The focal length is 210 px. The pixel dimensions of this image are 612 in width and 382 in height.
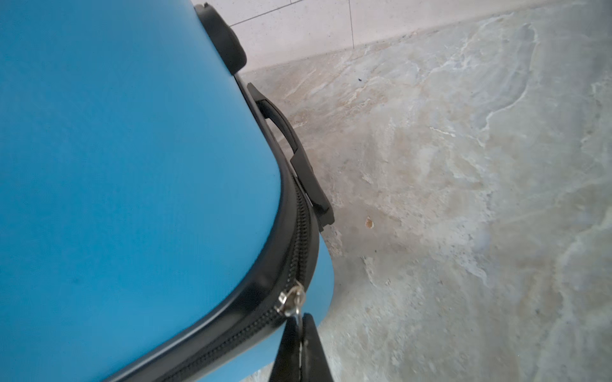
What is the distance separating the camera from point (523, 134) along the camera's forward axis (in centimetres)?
20.3

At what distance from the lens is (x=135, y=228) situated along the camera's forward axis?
54 millimetres

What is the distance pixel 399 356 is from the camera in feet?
0.522

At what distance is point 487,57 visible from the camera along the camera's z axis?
0.260 m

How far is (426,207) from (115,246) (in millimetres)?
226

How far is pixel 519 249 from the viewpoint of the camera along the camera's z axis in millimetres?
164

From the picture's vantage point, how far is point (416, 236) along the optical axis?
7.64 inches

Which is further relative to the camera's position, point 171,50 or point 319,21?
point 319,21

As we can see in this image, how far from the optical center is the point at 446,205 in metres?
0.197

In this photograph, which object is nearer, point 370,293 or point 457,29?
point 370,293

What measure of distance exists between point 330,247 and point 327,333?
0.235 ft

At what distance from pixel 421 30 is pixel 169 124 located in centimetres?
42.7

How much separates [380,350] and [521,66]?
0.320 meters

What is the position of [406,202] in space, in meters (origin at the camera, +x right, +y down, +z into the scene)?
(0.110, -0.002, 0.212)

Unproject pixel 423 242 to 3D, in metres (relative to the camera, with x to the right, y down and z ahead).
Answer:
(0.114, 0.031, 0.190)

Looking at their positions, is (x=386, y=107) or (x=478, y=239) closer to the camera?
(x=478, y=239)

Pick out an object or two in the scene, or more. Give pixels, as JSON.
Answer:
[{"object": "black zipper band", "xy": [298, 231]}]

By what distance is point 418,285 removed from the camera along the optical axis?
0.578ft
